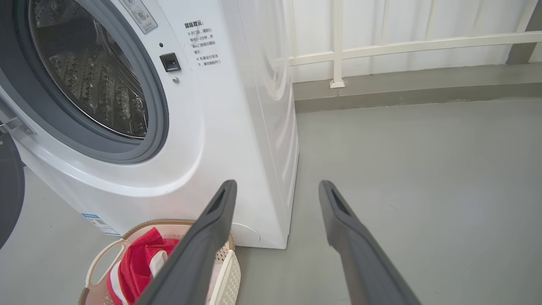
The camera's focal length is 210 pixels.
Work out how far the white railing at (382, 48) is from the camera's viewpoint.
102.7 centimetres.

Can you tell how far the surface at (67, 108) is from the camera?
44.7 centimetres.

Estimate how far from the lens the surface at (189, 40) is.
24.4 centimetres.

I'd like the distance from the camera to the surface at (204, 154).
35.6 centimetres.

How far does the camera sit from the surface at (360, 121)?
95.9 centimetres.

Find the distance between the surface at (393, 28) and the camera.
101.3 centimetres.

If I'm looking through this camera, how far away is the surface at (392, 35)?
103.0 centimetres.

